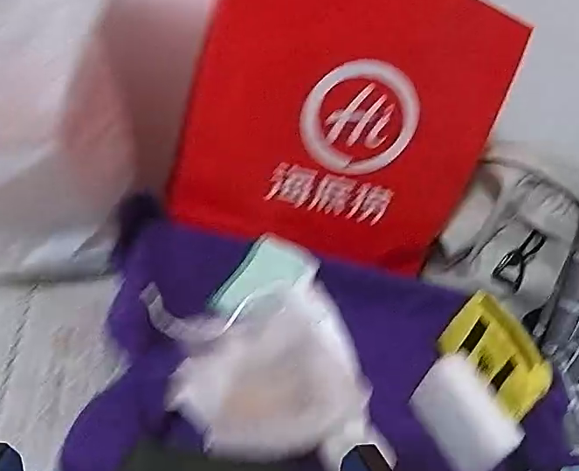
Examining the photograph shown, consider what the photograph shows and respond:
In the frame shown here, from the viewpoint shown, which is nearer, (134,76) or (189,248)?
(189,248)

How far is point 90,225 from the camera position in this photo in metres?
0.340

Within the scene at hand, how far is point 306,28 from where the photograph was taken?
335 millimetres

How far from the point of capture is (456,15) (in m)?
0.347

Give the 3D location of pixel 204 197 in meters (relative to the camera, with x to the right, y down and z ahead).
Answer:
(-0.063, -0.028, 0.397)

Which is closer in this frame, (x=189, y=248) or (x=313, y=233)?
(x=189, y=248)

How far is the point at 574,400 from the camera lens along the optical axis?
0.417 m

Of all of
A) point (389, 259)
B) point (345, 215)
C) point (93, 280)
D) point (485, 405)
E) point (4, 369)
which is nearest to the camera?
point (4, 369)

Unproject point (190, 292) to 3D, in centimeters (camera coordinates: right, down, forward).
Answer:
(-7.1, 4.1, 37.8)

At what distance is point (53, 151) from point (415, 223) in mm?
291

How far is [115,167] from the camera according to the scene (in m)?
0.346

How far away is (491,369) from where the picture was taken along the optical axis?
1.219 feet

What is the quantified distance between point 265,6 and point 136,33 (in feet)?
0.467

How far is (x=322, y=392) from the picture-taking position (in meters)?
0.296

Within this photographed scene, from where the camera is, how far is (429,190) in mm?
424

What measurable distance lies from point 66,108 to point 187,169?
0.443 feet

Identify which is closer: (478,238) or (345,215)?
(345,215)

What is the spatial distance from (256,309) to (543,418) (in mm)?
258

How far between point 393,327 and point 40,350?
0.286 m

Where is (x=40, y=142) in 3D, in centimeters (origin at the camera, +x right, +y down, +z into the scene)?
(-12.7, -5.2, 25.6)

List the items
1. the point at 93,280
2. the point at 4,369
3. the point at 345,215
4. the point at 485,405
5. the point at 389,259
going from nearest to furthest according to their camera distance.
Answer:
the point at 4,369, the point at 485,405, the point at 93,280, the point at 345,215, the point at 389,259

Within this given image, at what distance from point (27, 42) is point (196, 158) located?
16.8 centimetres

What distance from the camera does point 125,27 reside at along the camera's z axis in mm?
406
